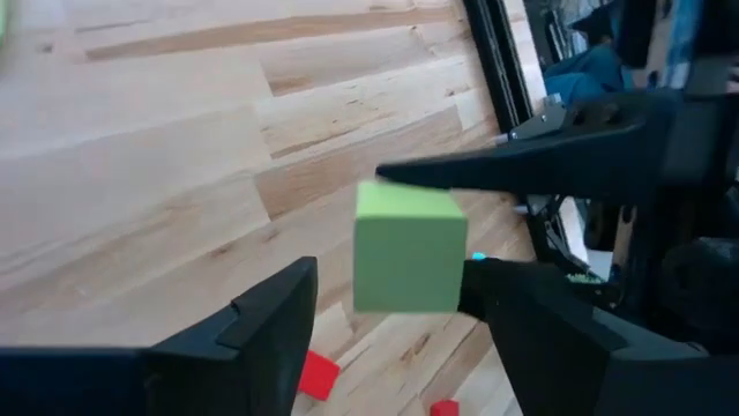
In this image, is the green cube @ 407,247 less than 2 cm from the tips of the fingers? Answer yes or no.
Yes
